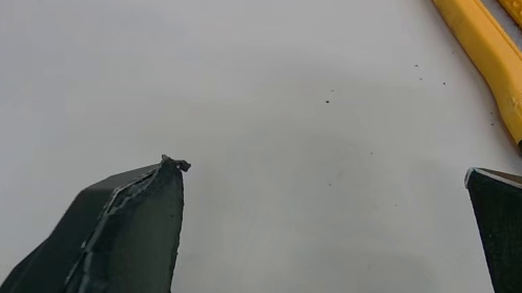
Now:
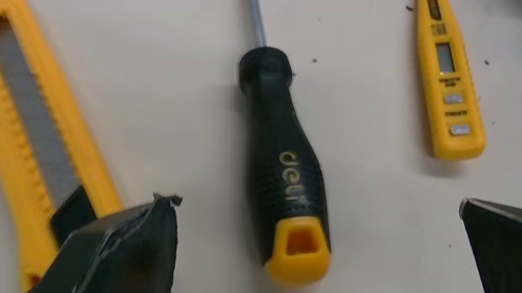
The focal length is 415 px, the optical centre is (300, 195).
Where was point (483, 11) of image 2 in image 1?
out of view
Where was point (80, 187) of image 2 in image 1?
moved
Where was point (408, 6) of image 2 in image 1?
out of view
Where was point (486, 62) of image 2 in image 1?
out of view
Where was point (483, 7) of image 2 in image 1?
out of view
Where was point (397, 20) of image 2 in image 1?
out of view
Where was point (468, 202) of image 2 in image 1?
on the gripper
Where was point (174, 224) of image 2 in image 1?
on the gripper
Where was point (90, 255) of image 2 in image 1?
on the gripper
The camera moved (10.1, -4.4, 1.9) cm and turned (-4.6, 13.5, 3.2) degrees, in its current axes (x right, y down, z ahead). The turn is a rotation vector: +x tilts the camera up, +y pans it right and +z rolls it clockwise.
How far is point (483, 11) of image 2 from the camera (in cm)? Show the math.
Match in image 1: out of view, so can't triangulate
Depth by eye ≈ 20.5 cm
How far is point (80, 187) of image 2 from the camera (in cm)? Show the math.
Match in image 1: it moved, so can't triangulate
Depth by eye ≈ 13.7 cm
